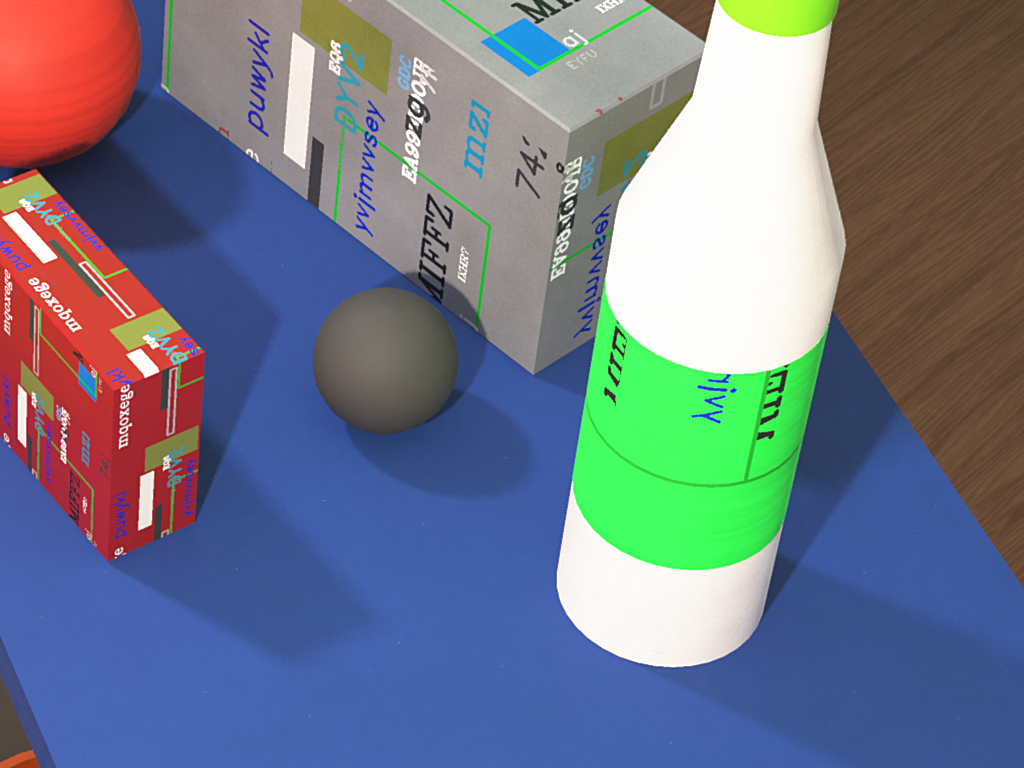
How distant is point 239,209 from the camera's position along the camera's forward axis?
1114 millimetres

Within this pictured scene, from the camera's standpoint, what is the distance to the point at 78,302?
0.976 m

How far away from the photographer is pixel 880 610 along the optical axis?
3.347 feet

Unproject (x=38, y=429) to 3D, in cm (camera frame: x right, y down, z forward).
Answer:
(-13.4, 1.3, 100.7)

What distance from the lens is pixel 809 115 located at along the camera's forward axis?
88.2 cm

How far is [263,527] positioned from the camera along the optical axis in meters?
1.018

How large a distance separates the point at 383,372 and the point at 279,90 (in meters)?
0.125

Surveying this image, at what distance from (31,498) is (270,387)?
0.084 metres

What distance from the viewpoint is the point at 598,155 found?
3.368 feet

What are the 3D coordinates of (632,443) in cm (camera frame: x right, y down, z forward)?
(3.2, 1.6, 94.4)

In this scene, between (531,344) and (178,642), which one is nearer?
(178,642)

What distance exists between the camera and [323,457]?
1.041 metres

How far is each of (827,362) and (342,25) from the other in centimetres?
18.1

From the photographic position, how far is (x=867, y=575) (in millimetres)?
1030

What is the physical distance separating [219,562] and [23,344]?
3.26 inches

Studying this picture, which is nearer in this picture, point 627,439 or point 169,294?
point 627,439
